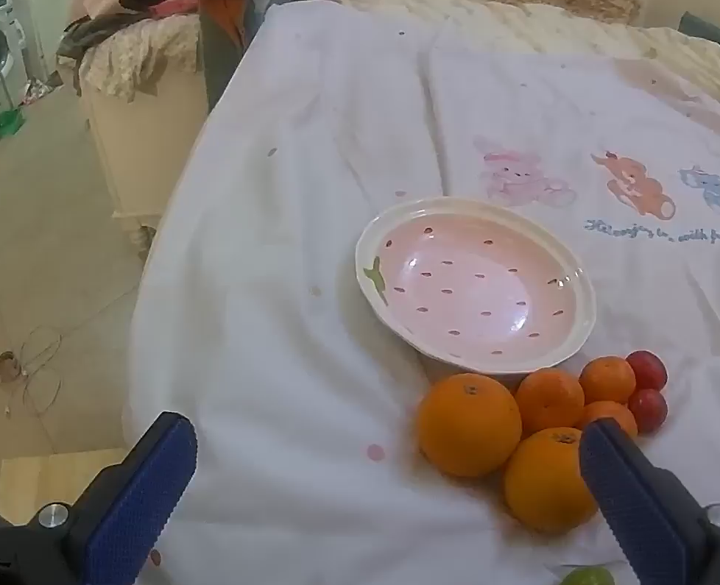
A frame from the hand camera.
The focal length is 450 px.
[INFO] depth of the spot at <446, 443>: 23.8 centimetres
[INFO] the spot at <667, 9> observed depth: 133.7 centimetres
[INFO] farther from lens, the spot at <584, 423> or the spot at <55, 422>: the spot at <55, 422>
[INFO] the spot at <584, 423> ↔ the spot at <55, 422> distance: 95.1 centimetres
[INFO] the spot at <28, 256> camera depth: 110.5 centimetres
